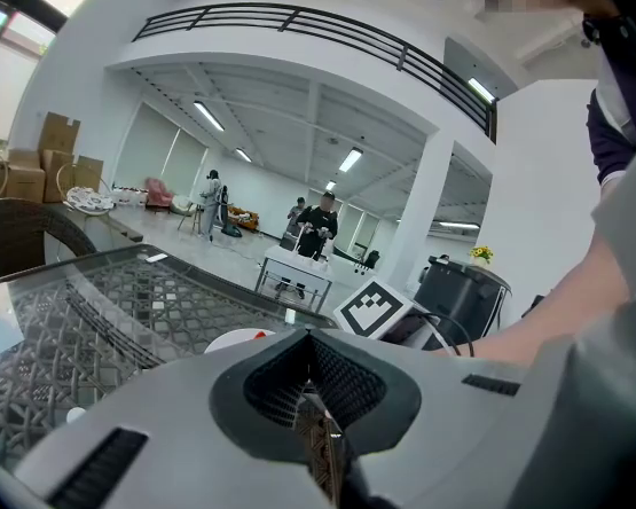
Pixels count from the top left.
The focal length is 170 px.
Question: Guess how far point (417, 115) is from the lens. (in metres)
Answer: about 1.264 metres

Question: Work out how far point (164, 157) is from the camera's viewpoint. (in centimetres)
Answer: about 309.3 centimetres

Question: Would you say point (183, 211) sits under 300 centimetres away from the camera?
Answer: nope

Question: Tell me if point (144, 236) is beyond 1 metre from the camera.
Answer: yep

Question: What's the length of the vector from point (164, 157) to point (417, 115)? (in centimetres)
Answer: about 535.2 centimetres

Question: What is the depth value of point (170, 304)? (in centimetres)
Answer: about 26.2 centimetres

